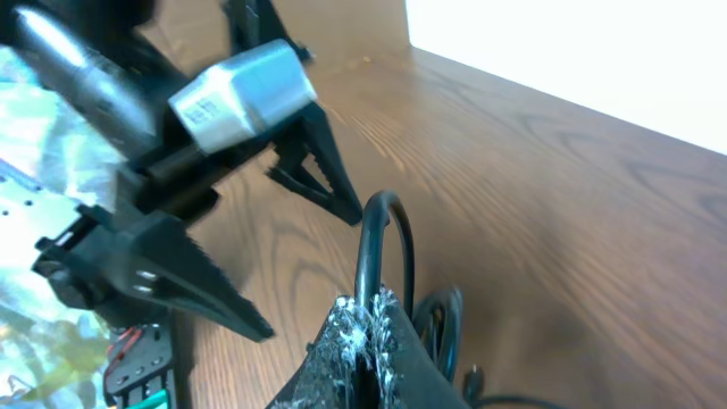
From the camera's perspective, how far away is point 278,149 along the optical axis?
25.0cm

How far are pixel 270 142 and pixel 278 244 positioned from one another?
0.338 m

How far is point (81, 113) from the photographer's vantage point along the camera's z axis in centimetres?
19.6

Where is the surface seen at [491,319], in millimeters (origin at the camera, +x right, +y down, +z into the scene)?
(139, 124, 389)

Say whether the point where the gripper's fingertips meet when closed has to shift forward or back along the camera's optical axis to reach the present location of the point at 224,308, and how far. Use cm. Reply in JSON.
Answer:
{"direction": "forward", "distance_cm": 7.7}

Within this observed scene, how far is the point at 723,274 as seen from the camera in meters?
0.377

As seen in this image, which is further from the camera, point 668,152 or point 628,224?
point 668,152

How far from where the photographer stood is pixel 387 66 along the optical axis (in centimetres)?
98.2

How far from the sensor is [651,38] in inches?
20.62

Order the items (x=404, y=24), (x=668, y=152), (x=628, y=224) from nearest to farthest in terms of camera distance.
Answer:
(x=628, y=224), (x=668, y=152), (x=404, y=24)

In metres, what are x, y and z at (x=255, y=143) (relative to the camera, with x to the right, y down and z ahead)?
(-0.058, -0.032, 0.203)

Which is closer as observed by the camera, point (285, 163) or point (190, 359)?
point (285, 163)

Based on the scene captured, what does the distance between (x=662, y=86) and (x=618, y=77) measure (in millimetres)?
66

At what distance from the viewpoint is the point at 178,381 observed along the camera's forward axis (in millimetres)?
395

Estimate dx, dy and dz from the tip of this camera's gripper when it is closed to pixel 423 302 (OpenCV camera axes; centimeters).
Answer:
(7.1, 7.8, 31.9)

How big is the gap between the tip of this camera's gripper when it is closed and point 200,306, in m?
0.122

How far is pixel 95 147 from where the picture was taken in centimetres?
87.0

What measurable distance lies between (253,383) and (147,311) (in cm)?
16.3

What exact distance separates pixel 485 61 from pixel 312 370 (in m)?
0.898

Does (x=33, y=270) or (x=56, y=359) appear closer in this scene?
(x=33, y=270)

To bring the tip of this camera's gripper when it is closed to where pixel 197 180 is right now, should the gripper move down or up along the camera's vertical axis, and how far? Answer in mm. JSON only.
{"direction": "up", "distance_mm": 47}

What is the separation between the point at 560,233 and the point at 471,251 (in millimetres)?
112

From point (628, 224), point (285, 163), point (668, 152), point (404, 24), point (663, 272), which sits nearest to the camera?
point (285, 163)

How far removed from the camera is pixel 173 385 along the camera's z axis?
0.381 meters

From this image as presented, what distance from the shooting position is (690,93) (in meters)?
0.511

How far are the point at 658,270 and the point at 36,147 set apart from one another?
114.4 cm

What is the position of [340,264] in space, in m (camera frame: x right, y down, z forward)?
(-0.026, 0.082, 0.489)
